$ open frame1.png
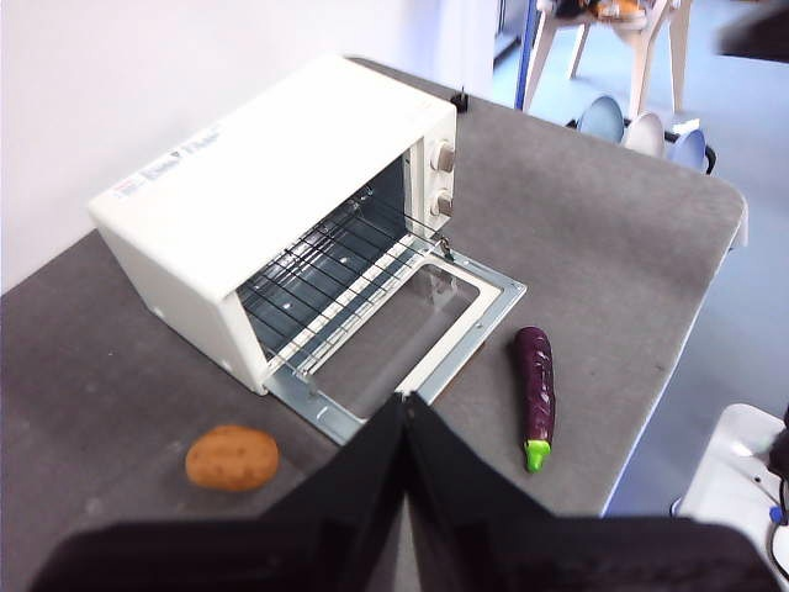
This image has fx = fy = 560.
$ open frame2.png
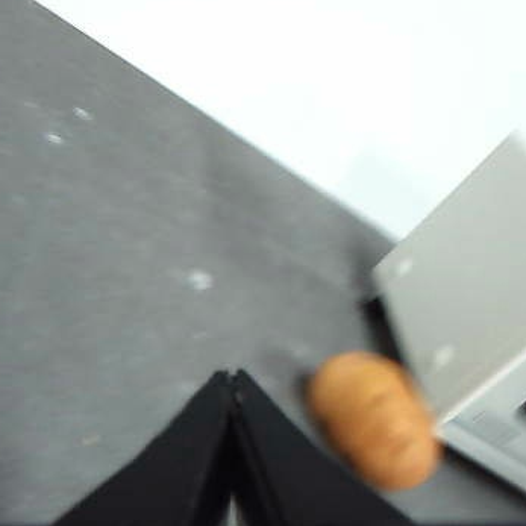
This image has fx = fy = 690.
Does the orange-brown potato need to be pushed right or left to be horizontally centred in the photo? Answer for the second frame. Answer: left
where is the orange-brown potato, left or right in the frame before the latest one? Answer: left
